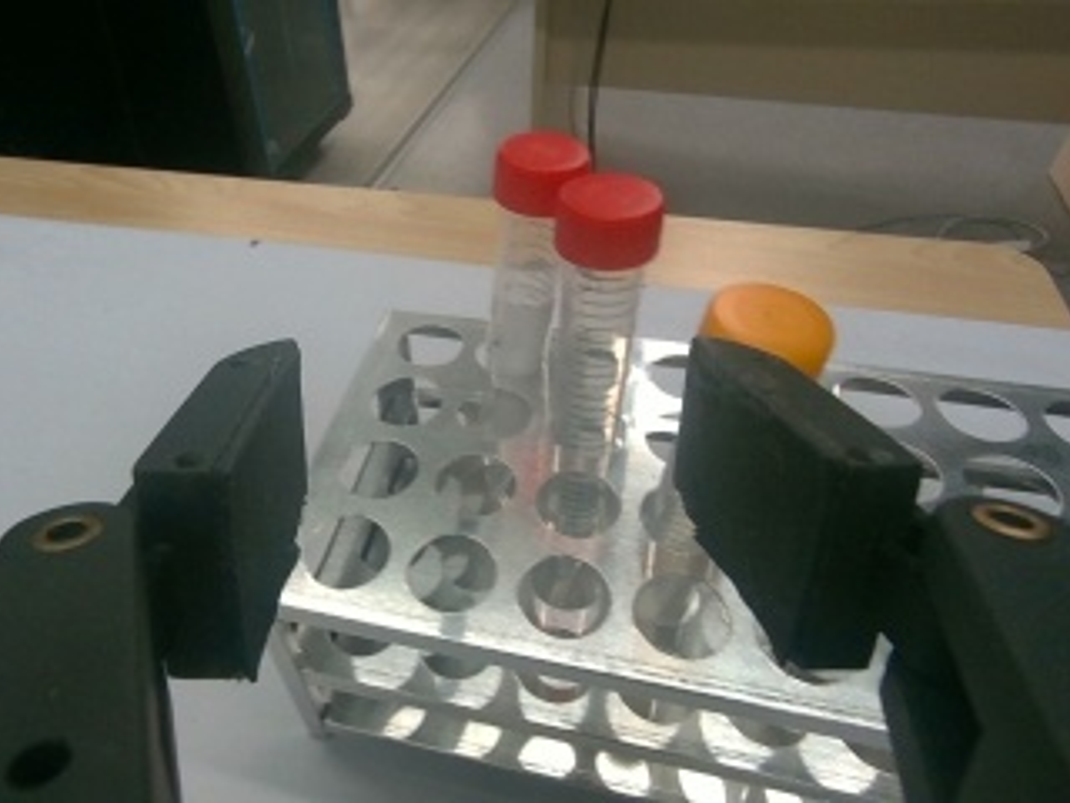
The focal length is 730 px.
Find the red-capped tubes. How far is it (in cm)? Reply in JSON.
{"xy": [576, 189], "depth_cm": 14.2}
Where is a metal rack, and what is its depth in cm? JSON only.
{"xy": [469, 580], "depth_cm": 15.1}
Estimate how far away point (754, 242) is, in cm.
39.9
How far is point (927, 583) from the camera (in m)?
0.068
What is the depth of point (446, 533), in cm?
15.9
